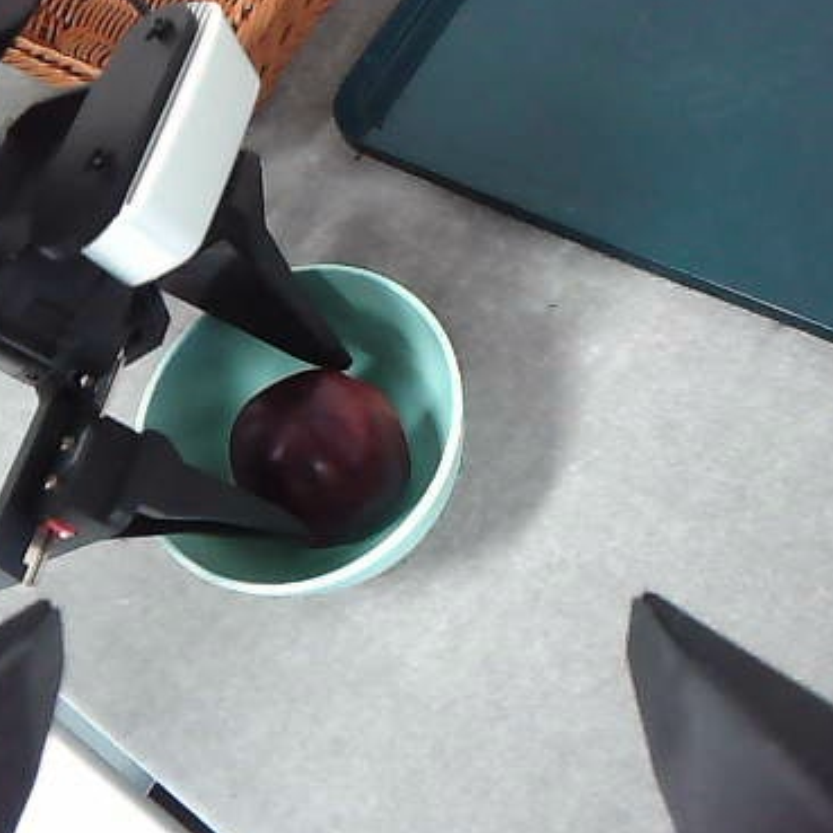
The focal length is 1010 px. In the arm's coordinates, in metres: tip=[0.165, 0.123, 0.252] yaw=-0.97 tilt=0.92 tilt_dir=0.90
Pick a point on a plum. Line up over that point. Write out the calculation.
Plum: pixel (321, 454)
Spot straight below the gripper: (611, 819)
Error right in the picture: about -0.071 m
Error up in the picture: about 0.105 m
Picture right, in the arm's axes = (cos(yaw), sin(yaw)) = (cos(-0.97), sin(-0.97)) = (0.565, -0.825)
Picture up, in the arm's axes = (-sin(yaw), cos(yaw)) = (0.825, 0.565)
Move = error right * picture right + error up * picture up = -0.071 * (0.565, -0.825) + 0.105 * (0.825, 0.565) = (0.047, 0.118) m
Target = tip + move = (0.165, 0.123) + (0.047, 0.118) = (0.212, 0.241) m
Distance to move = sqrt(0.047^2 + 0.118^2) = 0.127 m
Lined up already (within 0.02 m)? 0.127 >= 0.02, so no
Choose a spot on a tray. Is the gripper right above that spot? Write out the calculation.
Tray: pixel (712, 95)
Spot straight below the gripper: (611, 819)
Error right in the picture: about 0.070 m
Error up in the picture: about 0.258 m
Picture right, in the arm's axes = (cos(yaw), sin(yaw)) = (cos(-0.97), sin(-0.97)) = (0.565, -0.825)
Picture up, in the arm's axes = (-sin(yaw), cos(yaw)) = (0.825, 0.565)
Move = error right * picture right + error up * picture up = 0.070 * (0.565, -0.825) + 0.258 * (0.825, 0.565) = (0.252, 0.088) m
Target = tip + move = (0.165, 0.123) + (0.252, 0.088) = (0.417, 0.211) m
Distance to move = sqrt(0.252^2 + 0.088^2) = 0.267 m
Lined up (within 0.02 m)? 0.267 >= 0.02, so no
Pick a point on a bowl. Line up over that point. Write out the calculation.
Bowl: pixel (423, 371)
Spot straight below the gripper: (611, 819)
Error right in the picture: about -0.045 m
Error up in the picture: about 0.148 m
Picture right, in the arm's axes = (cos(yaw), sin(yaw)) = (cos(-0.97), sin(-0.97)) = (0.565, -0.825)
Picture up, in the arm's axes = (-sin(yaw), cos(yaw)) = (0.825, 0.565)
Move = error right * picture right + error up * picture up = -0.045 * (0.565, -0.825) + 0.148 * (0.825, 0.565) = (0.097, 0.121) m
Target = tip + move = (0.165, 0.123) + (0.097, 0.121) = (0.262, 0.244) m
Distance to move = sqrt(0.097^2 + 0.121^2) = 0.155 m
Lined up already (within 0.02 m)? 0.155 >= 0.02, so no
